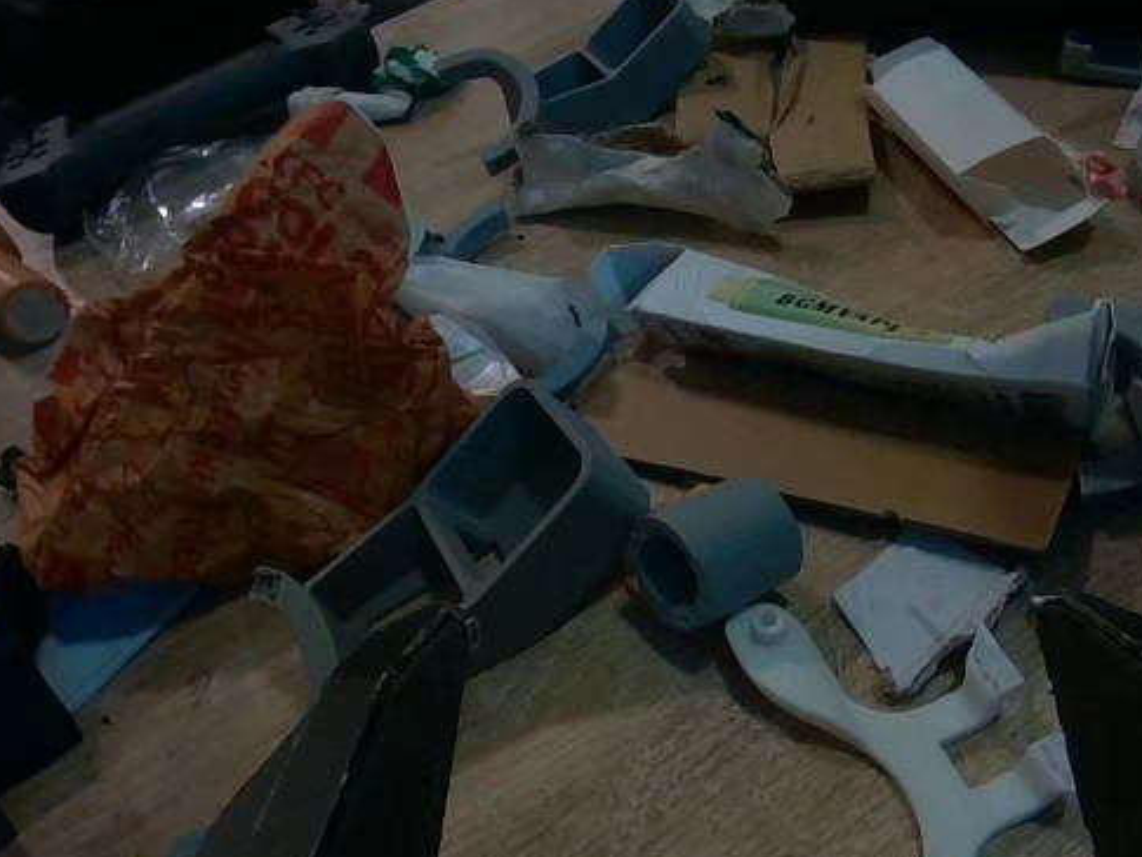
Based on the photo, the length of the grey cylinder is estimated at 4.1 centimeters.
The real-world width of the grey cylinder is close to 2.9 centimeters.
